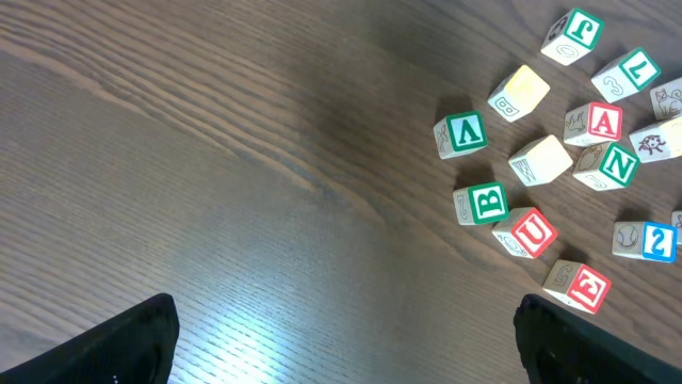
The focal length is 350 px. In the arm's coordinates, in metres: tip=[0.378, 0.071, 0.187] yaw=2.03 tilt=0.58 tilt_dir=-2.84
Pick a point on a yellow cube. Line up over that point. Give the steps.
Yellow cube: pixel (515, 99)
Going straight down, the gripper lands at: (317, 260)
Offset right in the image ~ 0.159 m
Offset up in the image ~ 0.134 m
Image right, in the arm's axes = (cos(yaw), sin(yaw)) = (cos(2.03), sin(2.03)) = (-0.443, 0.896)
Image up, in the arm's axes = (-sin(yaw), cos(yaw)) = (-0.896, -0.443)
Move = offset right * image right + offset up * image up = 0.159 * (-0.443, 0.896) + 0.134 * (-0.896, -0.443) = (-0.191, 0.083) m
Target = tip + move = (0.378, 0.071) + (-0.191, 0.083) = (0.187, 0.154) m
Length of the move = sqrt((-0.191)**2 + 0.083**2) = 0.208 m
Already lined up (within 0.02 m)? 0.208 >= 0.02, so no
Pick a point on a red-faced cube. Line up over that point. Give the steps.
Red-faced cube: pixel (526, 234)
Going straight down, the gripper lands at: (317, 260)
Offset right in the image ~ 0.164 m
Offset up in the image ~ 0.024 m
Image right, in the arm's axes = (cos(yaw), sin(yaw)) = (cos(2.03), sin(2.03)) = (-0.443, 0.896)
Image up, in the arm's axes = (-sin(yaw), cos(yaw)) = (-0.896, -0.443)
Move = offset right * image right + offset up * image up = 0.164 * (-0.443, 0.896) + 0.024 * (-0.896, -0.443) = (-0.094, 0.136) m
Target = tip + move = (0.378, 0.071) + (-0.094, 0.136) = (0.284, 0.207) m
Length of the move = sqrt((-0.094)**2 + 0.136**2) = 0.165 m
Already lined up (within 0.02 m)? 0.165 >= 0.02, so no
